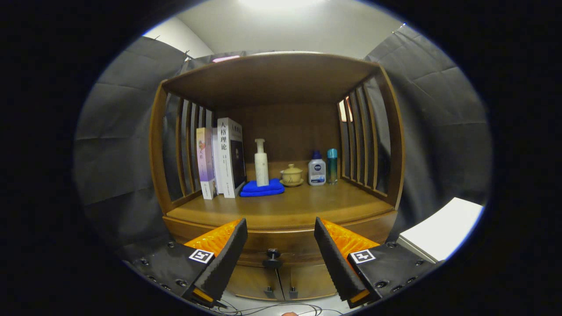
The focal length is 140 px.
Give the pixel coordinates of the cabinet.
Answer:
(281, 280)

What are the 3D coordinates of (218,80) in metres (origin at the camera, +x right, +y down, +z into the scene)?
(-0.172, -0.251, 0.286)

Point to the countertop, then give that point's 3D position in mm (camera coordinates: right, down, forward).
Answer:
(281, 211), at (-7, 121, 305)

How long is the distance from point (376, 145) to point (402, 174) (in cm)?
12.4

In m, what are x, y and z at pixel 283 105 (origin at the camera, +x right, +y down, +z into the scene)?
(-0.004, -0.280, 0.556)

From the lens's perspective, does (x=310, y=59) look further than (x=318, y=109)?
No

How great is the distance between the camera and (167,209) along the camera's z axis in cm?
25.0

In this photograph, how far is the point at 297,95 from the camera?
0.459 metres

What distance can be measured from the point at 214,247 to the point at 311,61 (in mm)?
385

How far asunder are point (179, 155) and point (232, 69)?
0.972 ft

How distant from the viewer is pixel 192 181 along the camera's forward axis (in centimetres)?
38.3

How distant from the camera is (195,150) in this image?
399 millimetres

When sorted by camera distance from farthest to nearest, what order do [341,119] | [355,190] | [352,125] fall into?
[341,119]
[352,125]
[355,190]

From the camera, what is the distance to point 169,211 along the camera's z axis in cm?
25.7

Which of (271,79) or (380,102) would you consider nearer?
(271,79)

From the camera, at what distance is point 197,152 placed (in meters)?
0.363

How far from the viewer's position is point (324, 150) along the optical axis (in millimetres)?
576

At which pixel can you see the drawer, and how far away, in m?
[281,243], 0.229 m

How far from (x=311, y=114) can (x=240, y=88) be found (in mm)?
313

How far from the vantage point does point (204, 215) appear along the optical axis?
271 millimetres
